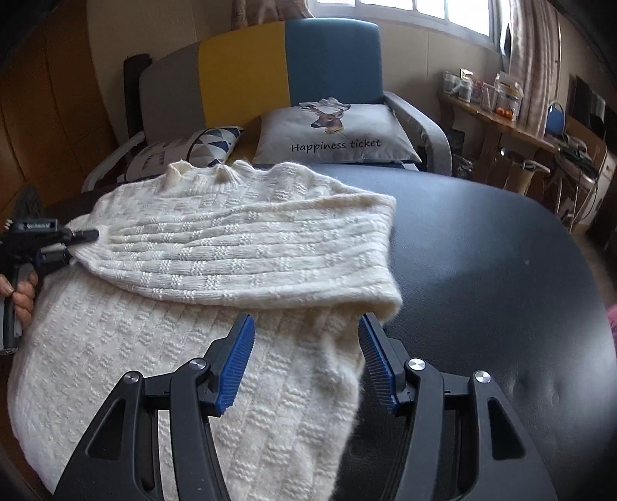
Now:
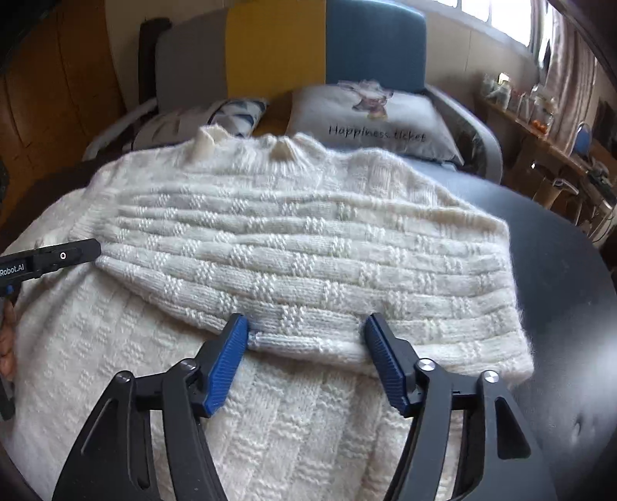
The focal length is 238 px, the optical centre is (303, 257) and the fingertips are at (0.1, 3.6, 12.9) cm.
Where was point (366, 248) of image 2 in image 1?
[263, 236]
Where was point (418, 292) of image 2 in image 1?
[298, 255]
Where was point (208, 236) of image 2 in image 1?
[168, 247]
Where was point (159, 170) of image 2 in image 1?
[143, 197]
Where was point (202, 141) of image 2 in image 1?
[171, 174]
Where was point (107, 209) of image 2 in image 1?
[102, 238]
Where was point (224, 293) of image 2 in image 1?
[175, 275]
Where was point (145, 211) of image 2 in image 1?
[128, 238]
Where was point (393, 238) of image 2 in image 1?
[284, 227]
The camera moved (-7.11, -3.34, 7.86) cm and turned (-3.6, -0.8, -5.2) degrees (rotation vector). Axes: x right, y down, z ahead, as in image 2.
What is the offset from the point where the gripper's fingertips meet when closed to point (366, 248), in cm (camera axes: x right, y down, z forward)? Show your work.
Match in image 1: (263, 236)
Lens distortion: small
Without the rotation = (263, 236) rotated by (3.6, 0.8, 5.2) degrees = (269, 217)
Shift in x = 269 - 366 = -97 px
Pixels from centre = 269 - 303 = -34 px
Depth = (focal length * move right - pixels from centre * move ahead) / shift = (238 * (-7.11) - (-34) * 7.86) / (-97) = (-1692.18 - (-267.24)) / (-97) = -1424.94 / (-97) = 14.7 cm
Right of the camera = (x - centre x) * depth / focal length = (366 - 303) * 14.7 / 238 = 3.9 cm
Down from the camera = (y - centre y) * depth / focal length = (248 - 257) * 14.7 / 238 = -0.6 cm
Offset = (right, down, depth) - fingertips = (3.9, -0.6, 14.7) - (0.1, 3.6, 12.9) = (3.8, -4.2, 1.8) cm
If I closed now, would that point be between the fingertips? no
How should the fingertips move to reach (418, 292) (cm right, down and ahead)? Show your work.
Match in image 1: (298, 255)
Lens distortion: too large to triangulate
Depth ≈ 12.2 cm
Right of the camera ≈ 6.4 cm
Down from the camera ≈ 2.0 cm
Offset = (right, down, depth) - fingertips = (6.4, 2.0, 12.2) - (0.1, 3.6, 12.9) = (6.3, -1.6, -0.7) cm
If I closed now, would that point be between the fingertips? no
